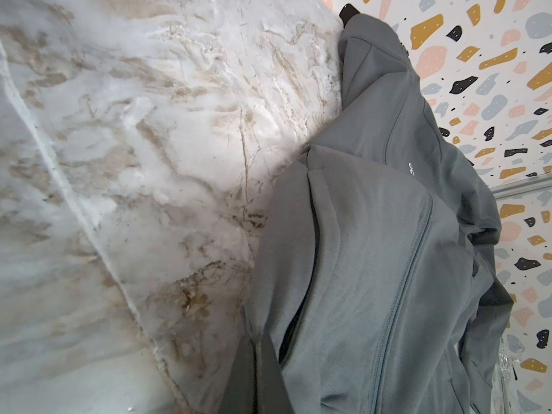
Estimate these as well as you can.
(1) depth of the spot at pixel [267, 29]
Answer in cm. Round it. Leave out the unit.
Solution: 29
(2) Depth check: is the spot at pixel [29, 303] in front of the spot at pixel [364, 82] from the camera's point of view?
Solution: Yes.
(3) From where this photo was taken, how far away is the spot at pixel [359, 56]? Answer in cm. Round it. Leave out the unit.
Solution: 36
(4) How far away does the spot at pixel [103, 264] sit from the point where this was shot? Answer in cm. Round it. Leave out the unit.
Solution: 13
(5) Which of the spot at pixel [82, 362] or the spot at pixel [368, 153] is the shorter distance from the camera?
Solution: spot at pixel [82, 362]
